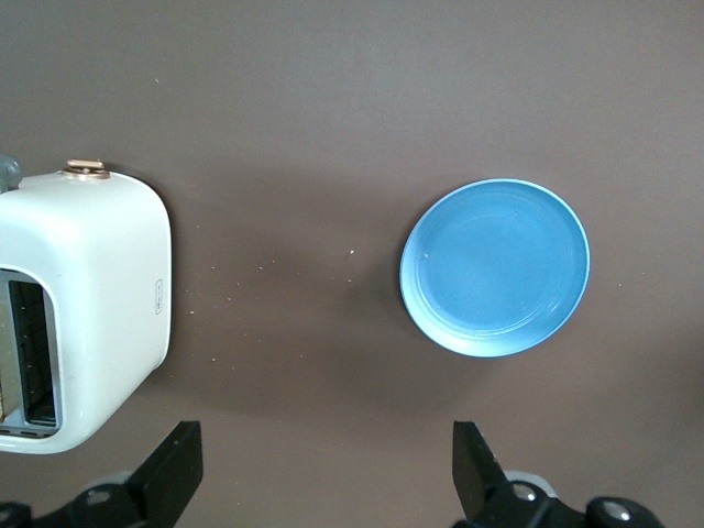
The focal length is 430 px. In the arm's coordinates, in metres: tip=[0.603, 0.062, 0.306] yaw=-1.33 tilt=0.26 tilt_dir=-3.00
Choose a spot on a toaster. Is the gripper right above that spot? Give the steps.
Toaster: pixel (88, 297)
Spot straight below the gripper: (352, 227)
Gap right in the picture ~ -0.197 m
Gap up in the picture ~ -0.011 m
Picture right, in the arm's axes = (cos(yaw), sin(yaw)) = (cos(-1.33), sin(-1.33)) = (0.238, -0.971)
Picture up, in the arm's axes = (-sin(yaw), cos(yaw)) = (0.971, 0.238)
Move = gap right * picture right + gap up * picture up = -0.197 * (0.238, -0.971) + (-0.011) * (0.971, 0.238) = (-0.058, 0.189) m
Target = tip + move = (0.603, 0.062) + (-0.058, 0.189) = (0.545, 0.251) m
Distance to move = sqrt((-0.058)**2 + 0.189**2) = 0.198 m
Lined up (within 0.02 m)? 0.198 >= 0.02, so no
